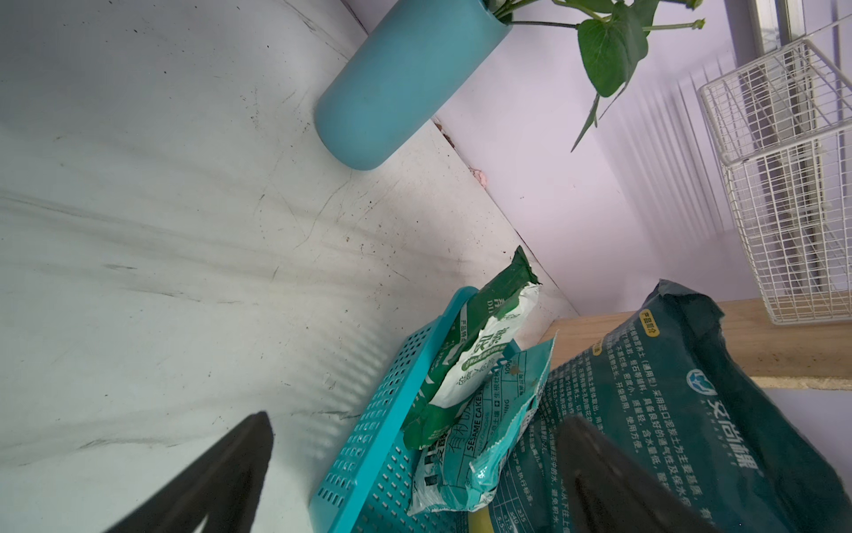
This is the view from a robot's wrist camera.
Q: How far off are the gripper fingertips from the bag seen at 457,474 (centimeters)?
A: 20.0 cm
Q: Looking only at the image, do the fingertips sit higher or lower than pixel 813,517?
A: Higher
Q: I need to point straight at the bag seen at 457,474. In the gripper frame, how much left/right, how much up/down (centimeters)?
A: Right by 3.2 cm; down by 17.6 cm
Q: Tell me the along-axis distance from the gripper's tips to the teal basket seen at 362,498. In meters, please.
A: 0.045 m
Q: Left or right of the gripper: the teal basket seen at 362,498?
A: Left
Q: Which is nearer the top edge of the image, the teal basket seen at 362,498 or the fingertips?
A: The fingertips
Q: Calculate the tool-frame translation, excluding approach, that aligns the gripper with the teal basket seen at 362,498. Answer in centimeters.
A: Left by 3.6 cm; down by 12.5 cm
